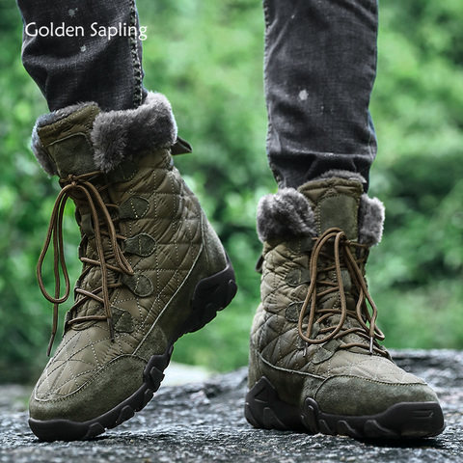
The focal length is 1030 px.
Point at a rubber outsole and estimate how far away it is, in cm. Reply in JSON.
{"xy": [154, 368], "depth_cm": 95.7}
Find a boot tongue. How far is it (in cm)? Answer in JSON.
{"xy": [70, 142], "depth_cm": 94.2}
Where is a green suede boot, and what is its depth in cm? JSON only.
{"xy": [122, 264], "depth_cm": 95.9}
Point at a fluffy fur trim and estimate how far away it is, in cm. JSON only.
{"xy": [117, 132], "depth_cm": 94.3}
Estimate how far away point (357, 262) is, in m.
1.020
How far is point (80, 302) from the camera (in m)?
0.968
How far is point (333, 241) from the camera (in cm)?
100.4
